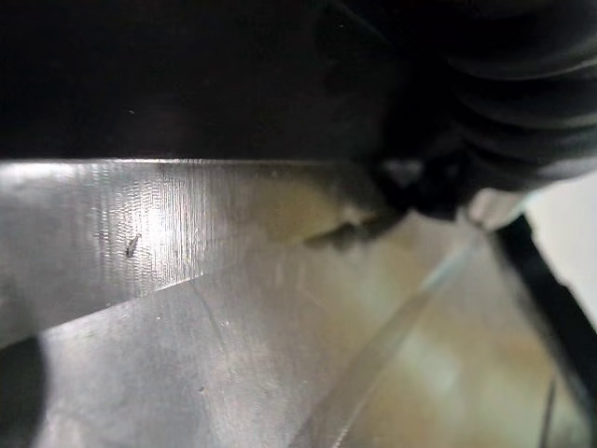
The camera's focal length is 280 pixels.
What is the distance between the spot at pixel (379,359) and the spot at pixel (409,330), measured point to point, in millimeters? ~16 millimeters
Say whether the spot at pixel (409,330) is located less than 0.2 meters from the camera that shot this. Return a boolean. True
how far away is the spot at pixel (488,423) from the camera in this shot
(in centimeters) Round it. 10 centimeters or so.
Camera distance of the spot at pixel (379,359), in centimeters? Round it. Somewhere near 8 centimeters.
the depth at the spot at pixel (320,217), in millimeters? It's 75 millimeters away.
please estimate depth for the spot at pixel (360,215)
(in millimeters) Around 86 millimeters.
